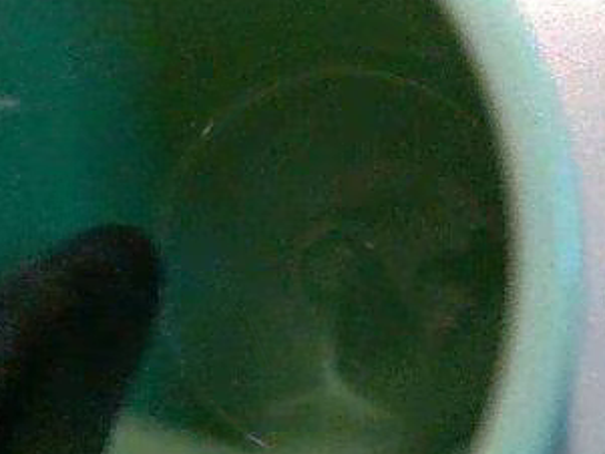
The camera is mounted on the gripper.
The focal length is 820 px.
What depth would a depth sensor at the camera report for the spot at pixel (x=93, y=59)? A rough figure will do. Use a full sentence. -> From the look of it, the spot at pixel (x=93, y=59) is 11 centimetres from the camera.
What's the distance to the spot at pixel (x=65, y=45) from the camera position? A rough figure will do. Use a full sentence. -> Looking through the camera, the spot at pixel (x=65, y=45) is about 11 centimetres away.
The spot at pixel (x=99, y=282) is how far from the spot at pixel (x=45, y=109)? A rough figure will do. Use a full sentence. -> The direct distance between the spot at pixel (x=45, y=109) and the spot at pixel (x=99, y=282) works out to 4 centimetres.
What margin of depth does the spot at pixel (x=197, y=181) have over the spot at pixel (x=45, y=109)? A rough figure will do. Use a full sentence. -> The front-to-back separation from the spot at pixel (x=45, y=109) back to the spot at pixel (x=197, y=181) is 3 centimetres.
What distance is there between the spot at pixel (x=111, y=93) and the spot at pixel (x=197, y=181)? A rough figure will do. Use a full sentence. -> The distance separating the spot at pixel (x=111, y=93) and the spot at pixel (x=197, y=181) is roughly 3 centimetres.
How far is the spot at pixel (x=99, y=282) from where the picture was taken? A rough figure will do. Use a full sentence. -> The distance from the camera to the spot at pixel (x=99, y=282) is 9 centimetres.
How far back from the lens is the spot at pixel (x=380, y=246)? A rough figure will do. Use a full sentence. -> From the lens, the spot at pixel (x=380, y=246) is about 13 centimetres away.
